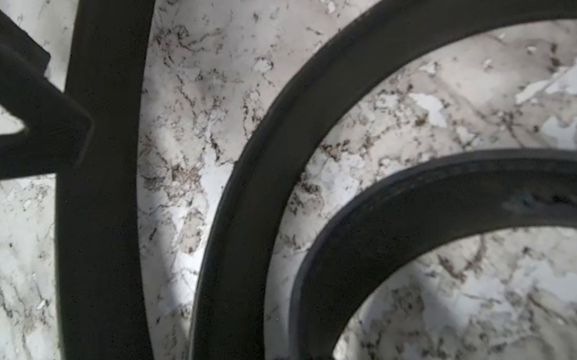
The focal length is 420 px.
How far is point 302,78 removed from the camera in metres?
0.13

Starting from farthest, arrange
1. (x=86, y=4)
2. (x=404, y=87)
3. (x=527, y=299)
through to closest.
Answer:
(x=86, y=4), (x=404, y=87), (x=527, y=299)

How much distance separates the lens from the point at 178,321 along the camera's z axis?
15.2 centimetres

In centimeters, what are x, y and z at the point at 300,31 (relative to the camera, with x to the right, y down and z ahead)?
(0.5, -5.3, 15.3)

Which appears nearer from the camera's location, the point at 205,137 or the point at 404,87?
the point at 404,87

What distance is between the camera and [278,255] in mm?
140

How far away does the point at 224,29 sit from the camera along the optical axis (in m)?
0.17

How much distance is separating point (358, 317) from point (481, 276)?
0.04 m

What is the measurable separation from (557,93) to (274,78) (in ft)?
0.30

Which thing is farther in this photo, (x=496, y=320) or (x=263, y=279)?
(x=263, y=279)

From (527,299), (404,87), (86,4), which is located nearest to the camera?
(527,299)

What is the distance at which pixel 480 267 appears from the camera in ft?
0.37

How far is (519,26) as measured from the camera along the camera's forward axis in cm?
12.0

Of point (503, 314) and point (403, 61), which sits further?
point (403, 61)

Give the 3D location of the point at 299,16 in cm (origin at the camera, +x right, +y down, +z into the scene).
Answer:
(0.4, -5.9, 15.4)

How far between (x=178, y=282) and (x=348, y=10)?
0.11 meters

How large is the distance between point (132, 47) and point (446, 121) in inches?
5.12

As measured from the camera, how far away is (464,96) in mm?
124

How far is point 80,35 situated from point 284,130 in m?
0.09

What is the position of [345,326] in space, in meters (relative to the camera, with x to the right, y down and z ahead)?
(0.017, 0.039, 0.125)

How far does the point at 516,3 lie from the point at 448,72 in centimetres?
2.5

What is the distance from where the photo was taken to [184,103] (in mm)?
170

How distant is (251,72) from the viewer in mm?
159
